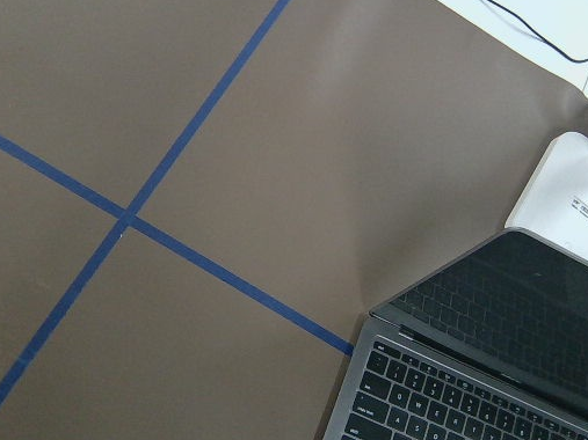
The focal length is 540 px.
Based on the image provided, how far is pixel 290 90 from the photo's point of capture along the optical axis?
0.54 meters

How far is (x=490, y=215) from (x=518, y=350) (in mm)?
154

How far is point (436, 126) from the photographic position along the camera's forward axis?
0.57m

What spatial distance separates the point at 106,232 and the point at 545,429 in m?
0.44

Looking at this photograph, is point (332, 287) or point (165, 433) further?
point (332, 287)

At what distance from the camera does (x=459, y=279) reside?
391 mm

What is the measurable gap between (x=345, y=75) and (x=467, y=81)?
0.14 metres

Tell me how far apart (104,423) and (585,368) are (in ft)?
1.28

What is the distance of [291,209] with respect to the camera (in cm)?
51.0

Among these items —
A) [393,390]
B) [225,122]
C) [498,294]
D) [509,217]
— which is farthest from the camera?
[509,217]

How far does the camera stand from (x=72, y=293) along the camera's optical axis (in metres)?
0.45

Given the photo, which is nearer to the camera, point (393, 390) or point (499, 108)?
point (393, 390)

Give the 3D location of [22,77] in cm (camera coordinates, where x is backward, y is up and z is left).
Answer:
(-48.3, 12.8, 24.3)

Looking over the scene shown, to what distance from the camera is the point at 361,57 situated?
1.870ft

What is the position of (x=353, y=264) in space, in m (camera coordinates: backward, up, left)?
(-0.510, -0.042, -0.056)

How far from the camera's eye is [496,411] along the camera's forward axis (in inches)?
19.59

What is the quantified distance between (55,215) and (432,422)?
0.37 m

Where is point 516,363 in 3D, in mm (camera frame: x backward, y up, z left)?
(-479, -128, -198)

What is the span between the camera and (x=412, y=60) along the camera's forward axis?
0.58m

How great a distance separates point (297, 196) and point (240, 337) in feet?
0.46

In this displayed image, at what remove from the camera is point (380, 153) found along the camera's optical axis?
547 millimetres

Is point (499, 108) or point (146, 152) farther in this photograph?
point (499, 108)

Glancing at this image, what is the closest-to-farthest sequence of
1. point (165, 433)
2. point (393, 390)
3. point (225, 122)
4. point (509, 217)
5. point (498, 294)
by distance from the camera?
point (498, 294) < point (165, 433) < point (393, 390) < point (225, 122) < point (509, 217)
